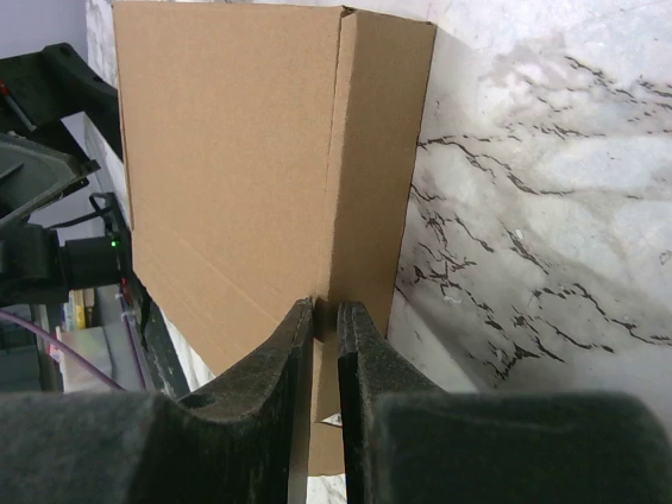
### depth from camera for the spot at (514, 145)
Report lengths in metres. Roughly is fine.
0.12 m

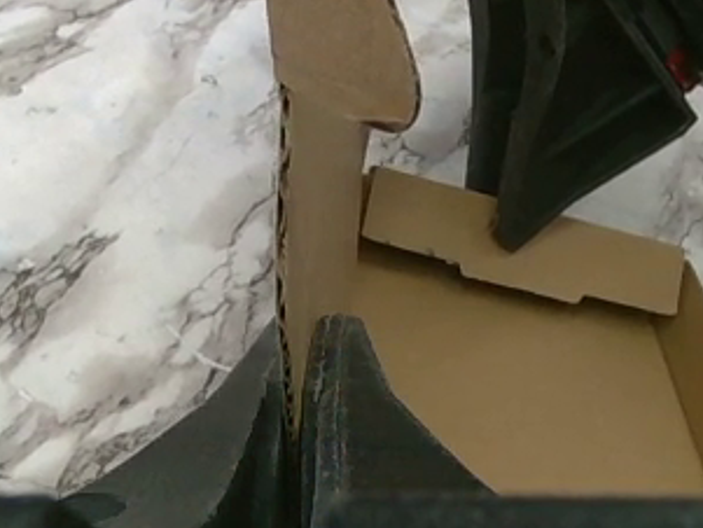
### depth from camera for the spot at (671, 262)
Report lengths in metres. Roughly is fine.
0.35 m

